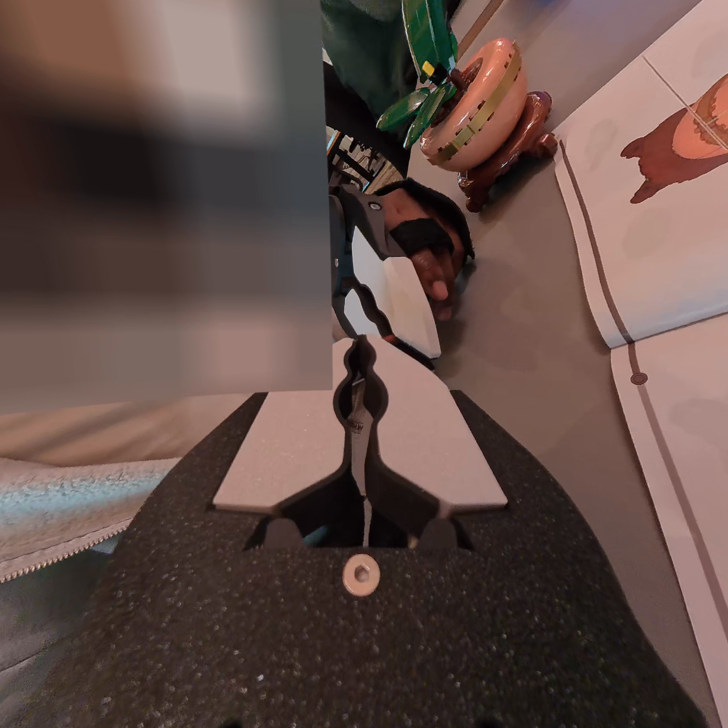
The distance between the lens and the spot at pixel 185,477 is 68 millimetres.
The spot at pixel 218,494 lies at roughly 65 millimetres from the camera.
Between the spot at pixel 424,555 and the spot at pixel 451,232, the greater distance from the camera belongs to the spot at pixel 451,232.
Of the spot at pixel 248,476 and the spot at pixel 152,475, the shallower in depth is the spot at pixel 248,476.
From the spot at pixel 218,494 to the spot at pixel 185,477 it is 10 millimetres.
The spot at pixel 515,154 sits 221 millimetres from the camera.
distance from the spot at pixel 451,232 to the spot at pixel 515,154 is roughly 74 millimetres
